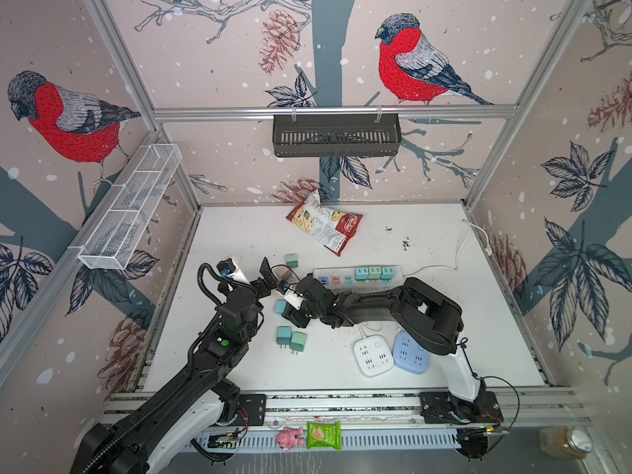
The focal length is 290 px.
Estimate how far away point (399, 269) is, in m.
0.997
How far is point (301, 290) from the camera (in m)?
0.744
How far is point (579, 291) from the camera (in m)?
0.728
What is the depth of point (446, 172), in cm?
116.0
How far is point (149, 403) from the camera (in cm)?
46.8
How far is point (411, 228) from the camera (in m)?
1.152
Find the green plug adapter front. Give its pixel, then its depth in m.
(298, 340), 0.849 m
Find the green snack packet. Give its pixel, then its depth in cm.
(318, 435), 69.8 cm
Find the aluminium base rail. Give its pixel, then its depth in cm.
(368, 420), 73.7 cm
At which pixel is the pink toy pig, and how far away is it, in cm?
(289, 438), 69.0 cm
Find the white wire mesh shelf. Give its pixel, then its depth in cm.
(153, 166), 92.1 cm
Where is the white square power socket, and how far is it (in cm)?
(373, 357), 80.9 cm
